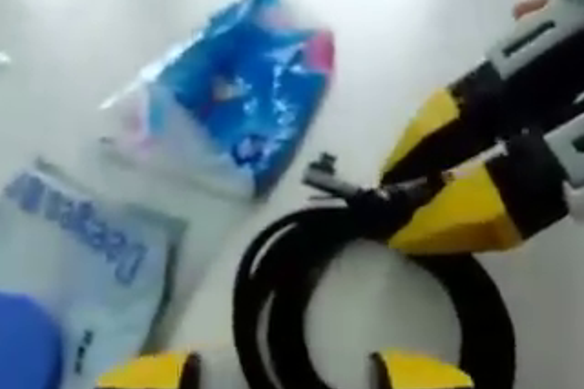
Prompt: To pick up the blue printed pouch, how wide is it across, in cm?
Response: 7.6

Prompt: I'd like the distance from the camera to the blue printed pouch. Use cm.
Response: 18.7

